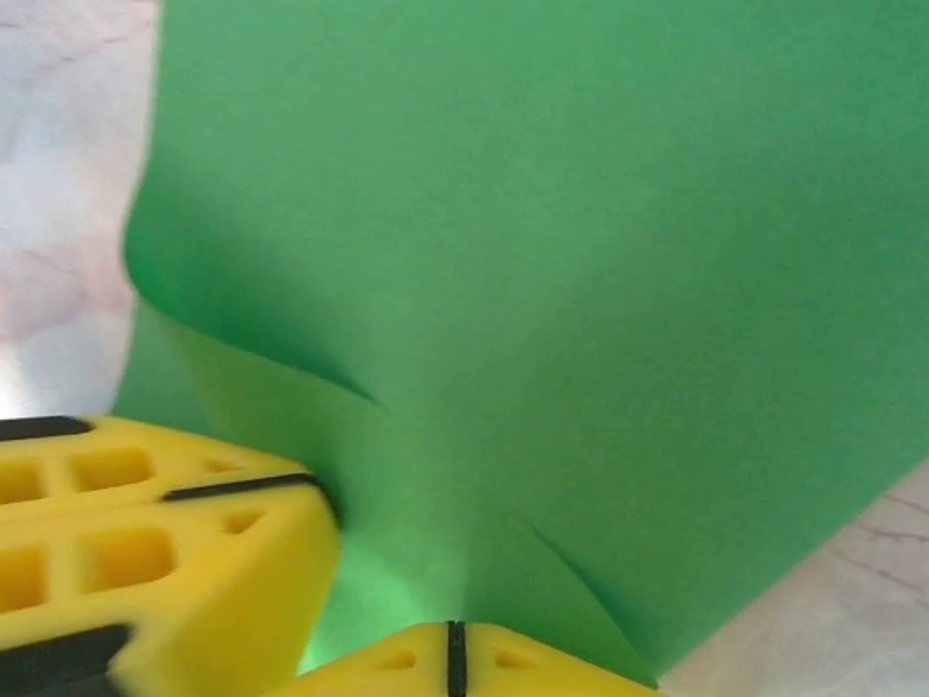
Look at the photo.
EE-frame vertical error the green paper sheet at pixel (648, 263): up by 0.06 meters
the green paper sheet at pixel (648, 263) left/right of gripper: right
